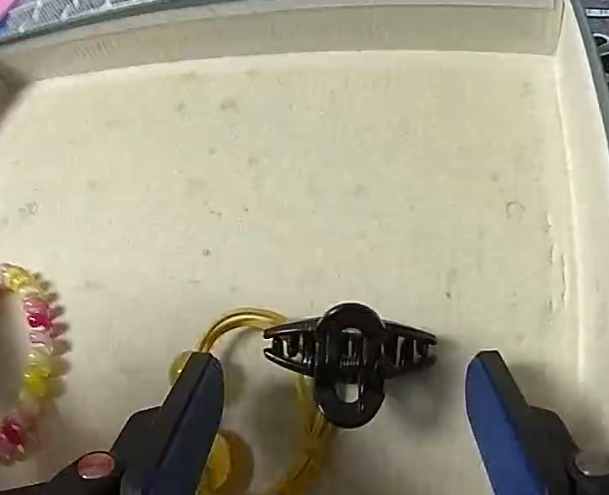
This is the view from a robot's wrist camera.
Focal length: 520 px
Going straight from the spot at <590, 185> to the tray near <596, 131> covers 16 mm.
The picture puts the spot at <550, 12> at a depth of 154 mm.
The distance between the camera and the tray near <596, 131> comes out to 124 mm.
